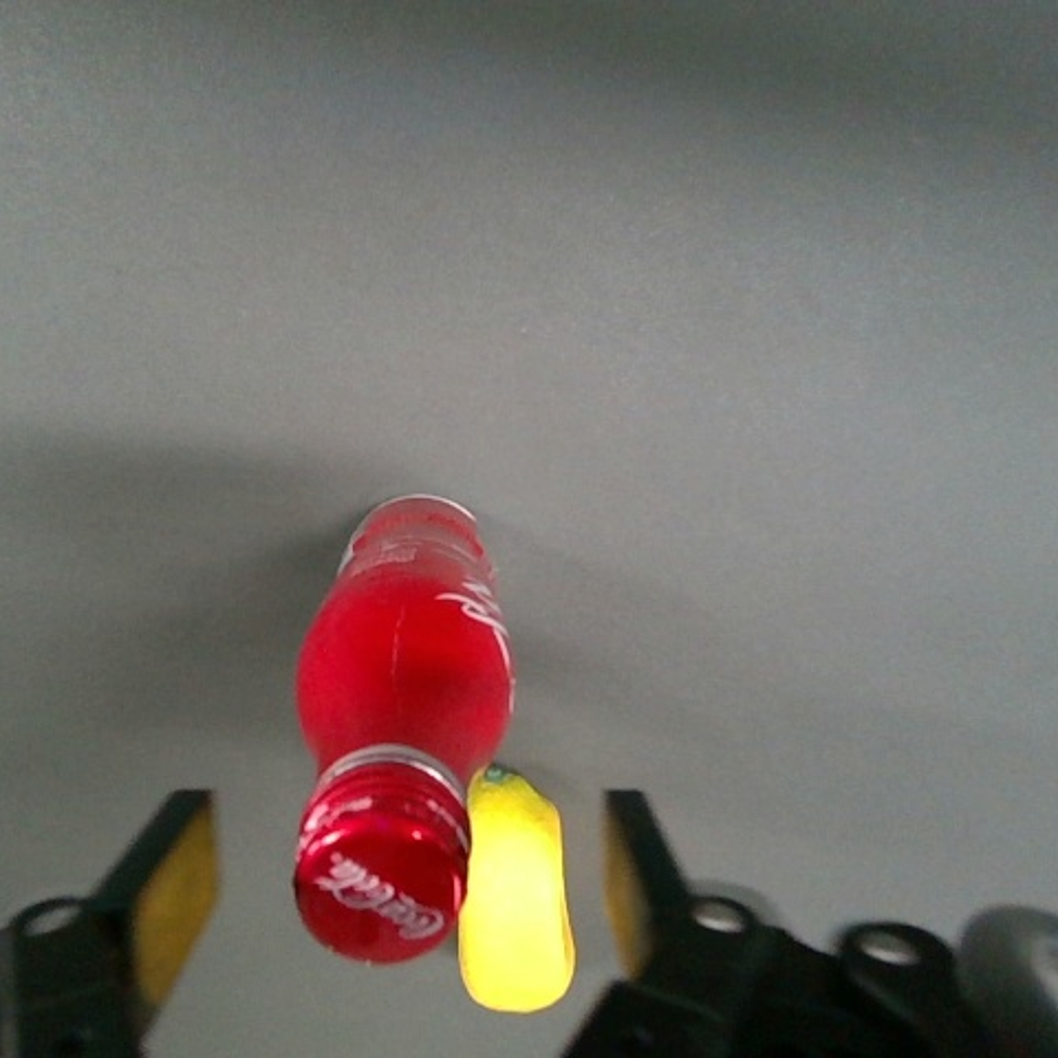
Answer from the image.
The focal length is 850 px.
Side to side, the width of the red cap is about 24 millimetres.
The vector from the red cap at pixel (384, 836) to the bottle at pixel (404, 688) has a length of 42 millimetres.
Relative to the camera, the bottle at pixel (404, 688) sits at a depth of 159 millimetres.
